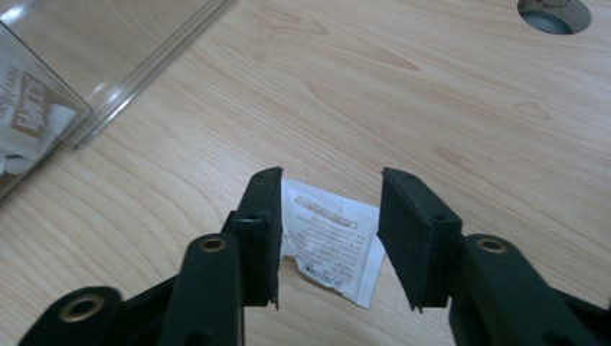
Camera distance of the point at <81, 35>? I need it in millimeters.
242 millimeters from the camera.
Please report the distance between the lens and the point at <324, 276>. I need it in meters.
0.150 meters.
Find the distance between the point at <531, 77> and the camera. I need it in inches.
Somewhere near 8.1 inches.
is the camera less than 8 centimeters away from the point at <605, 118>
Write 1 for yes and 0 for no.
0
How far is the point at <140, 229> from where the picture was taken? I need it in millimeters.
Somewhere near 170 millimeters.
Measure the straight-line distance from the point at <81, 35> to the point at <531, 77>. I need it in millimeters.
It's about 328 millimeters.
